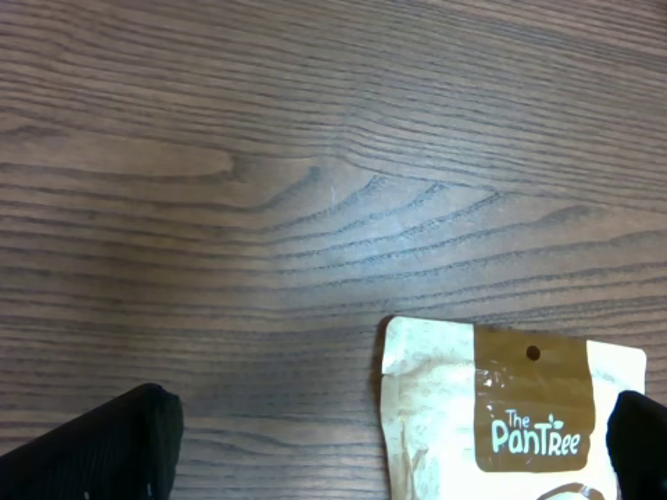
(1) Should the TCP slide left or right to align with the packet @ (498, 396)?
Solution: My answer: right.
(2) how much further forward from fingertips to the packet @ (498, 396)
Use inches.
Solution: Still 3.6 in.
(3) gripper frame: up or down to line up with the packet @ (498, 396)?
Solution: The gripper should go down.
